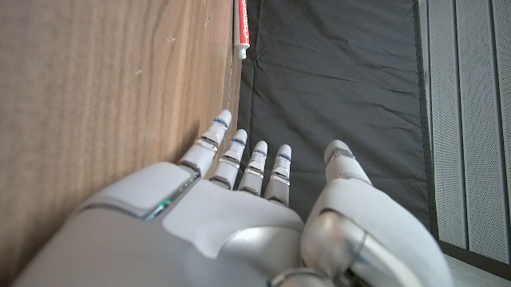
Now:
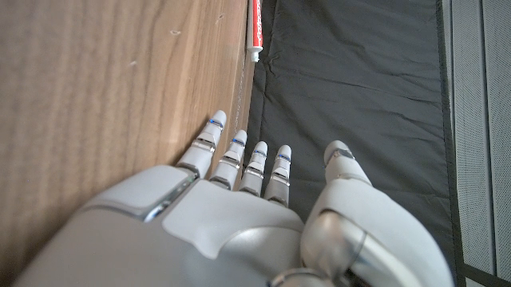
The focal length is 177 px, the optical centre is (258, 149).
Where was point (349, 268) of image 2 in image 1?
on the gripper
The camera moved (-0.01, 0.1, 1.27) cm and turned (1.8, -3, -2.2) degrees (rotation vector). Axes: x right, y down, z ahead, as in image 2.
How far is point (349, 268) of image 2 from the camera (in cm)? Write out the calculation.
Match in image 1: it moves with the camera, so can't triangulate
Depth by eye ≈ 5.3 cm
